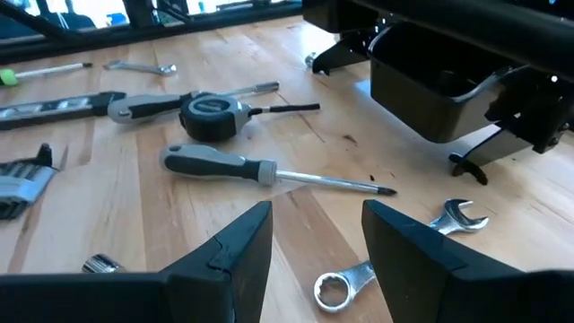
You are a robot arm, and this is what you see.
[INFO] left or right the grey-handled screwdriver located at column 195, row 161: Left
[INFO] L/R of the wrench located at column 355, row 277 w.r.t. gripper: Right
[INFO] the grey-handled screwdriver located at column 195, row 161 distance along gripper axis: 130 mm
